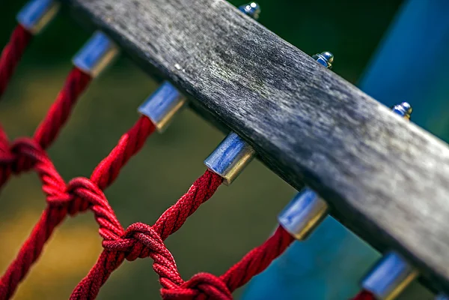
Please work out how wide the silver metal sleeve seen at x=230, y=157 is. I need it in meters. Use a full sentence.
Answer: The true width of the silver metal sleeve seen at x=230, y=157 is 0.026 meters.
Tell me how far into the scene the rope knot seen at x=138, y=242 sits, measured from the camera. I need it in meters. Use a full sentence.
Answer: From where the picture was taken, the rope knot seen at x=138, y=242 is about 0.612 meters away.
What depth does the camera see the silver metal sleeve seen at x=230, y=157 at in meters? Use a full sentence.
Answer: The estimated depth of the silver metal sleeve seen at x=230, y=157 from the camera is 0.596 meters.
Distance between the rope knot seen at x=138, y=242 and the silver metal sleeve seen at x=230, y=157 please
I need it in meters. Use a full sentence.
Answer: Measured point to point, the rope knot seen at x=138, y=242 and the silver metal sleeve seen at x=230, y=157 are 0.102 meters apart.
